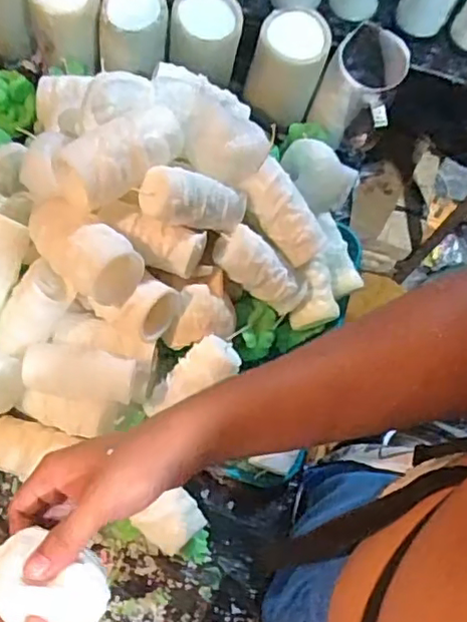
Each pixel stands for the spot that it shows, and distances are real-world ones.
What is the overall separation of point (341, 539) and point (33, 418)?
35.3 cm

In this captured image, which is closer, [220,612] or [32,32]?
[220,612]

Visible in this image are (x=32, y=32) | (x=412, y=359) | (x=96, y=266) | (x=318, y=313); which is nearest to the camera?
(x=412, y=359)

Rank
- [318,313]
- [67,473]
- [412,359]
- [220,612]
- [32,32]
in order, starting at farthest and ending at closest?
[32,32]
[318,313]
[220,612]
[412,359]
[67,473]

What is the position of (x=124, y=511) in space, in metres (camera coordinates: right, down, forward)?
(-0.070, 0.129, 0.363)

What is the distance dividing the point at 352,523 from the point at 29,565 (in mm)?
238

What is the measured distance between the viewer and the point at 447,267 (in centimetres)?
163.7

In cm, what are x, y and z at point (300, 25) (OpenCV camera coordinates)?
(6.8, -31.8, 80.1)

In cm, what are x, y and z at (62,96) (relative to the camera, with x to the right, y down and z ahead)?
(-19.3, -22.8, 70.1)

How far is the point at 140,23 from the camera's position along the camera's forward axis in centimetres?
76.5

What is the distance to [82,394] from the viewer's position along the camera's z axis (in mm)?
598

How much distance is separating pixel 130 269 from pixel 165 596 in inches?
13.78

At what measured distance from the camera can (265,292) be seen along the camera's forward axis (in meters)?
0.681

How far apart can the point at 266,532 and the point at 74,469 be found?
13.35 inches

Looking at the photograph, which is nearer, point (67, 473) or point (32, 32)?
point (67, 473)

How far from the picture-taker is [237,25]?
78.1cm

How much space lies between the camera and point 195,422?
15.38 inches

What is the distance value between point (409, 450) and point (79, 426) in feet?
1.056

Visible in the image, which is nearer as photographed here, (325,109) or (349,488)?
(349,488)

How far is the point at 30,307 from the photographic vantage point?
1.920 ft

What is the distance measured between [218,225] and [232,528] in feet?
1.062

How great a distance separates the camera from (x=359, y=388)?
421 mm

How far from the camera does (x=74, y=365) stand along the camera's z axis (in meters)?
0.584
